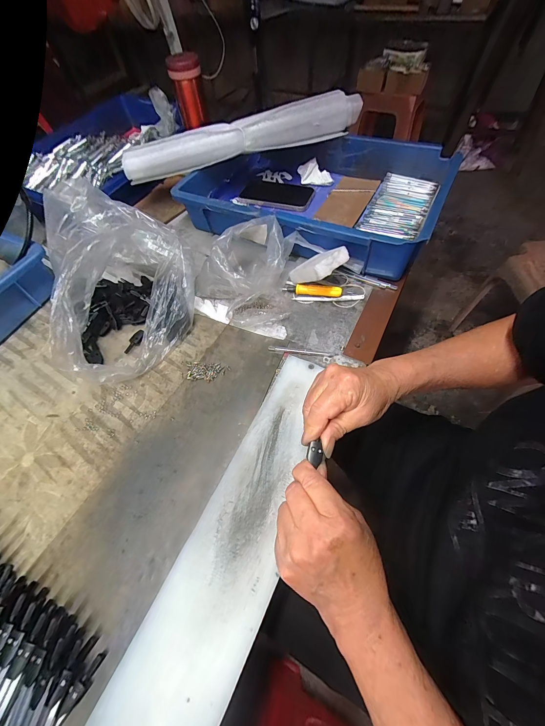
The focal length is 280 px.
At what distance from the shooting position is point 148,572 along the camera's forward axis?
0.904ft

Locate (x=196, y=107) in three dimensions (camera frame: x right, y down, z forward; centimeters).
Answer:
(-14.7, -49.6, 55.2)

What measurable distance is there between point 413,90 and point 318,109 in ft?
3.316

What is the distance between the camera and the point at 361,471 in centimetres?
43.7

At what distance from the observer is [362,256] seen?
41.9 centimetres

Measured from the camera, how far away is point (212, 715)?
21.6cm

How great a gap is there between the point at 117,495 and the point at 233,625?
0.174 m

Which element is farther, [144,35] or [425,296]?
[144,35]

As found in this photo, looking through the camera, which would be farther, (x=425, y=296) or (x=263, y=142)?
(x=425, y=296)

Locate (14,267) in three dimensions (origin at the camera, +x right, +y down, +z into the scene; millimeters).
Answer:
(-366, -136, 404)

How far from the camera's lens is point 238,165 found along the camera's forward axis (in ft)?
1.965

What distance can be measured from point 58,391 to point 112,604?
26.4cm

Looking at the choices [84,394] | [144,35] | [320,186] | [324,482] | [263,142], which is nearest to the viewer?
[324,482]

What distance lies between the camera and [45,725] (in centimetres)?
21.8

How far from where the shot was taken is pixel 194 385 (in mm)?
378

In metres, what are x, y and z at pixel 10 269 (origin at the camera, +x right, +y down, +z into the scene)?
(-0.369, -0.132, 0.401)

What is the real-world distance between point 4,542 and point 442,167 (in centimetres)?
80.4

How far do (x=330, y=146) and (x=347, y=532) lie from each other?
2.076ft

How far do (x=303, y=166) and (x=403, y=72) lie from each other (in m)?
0.978

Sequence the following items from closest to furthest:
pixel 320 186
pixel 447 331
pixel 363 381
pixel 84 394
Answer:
1. pixel 363 381
2. pixel 84 394
3. pixel 320 186
4. pixel 447 331

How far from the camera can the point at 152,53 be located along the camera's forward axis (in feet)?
4.470

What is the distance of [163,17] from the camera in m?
1.188

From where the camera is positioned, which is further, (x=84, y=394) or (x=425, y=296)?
(x=425, y=296)
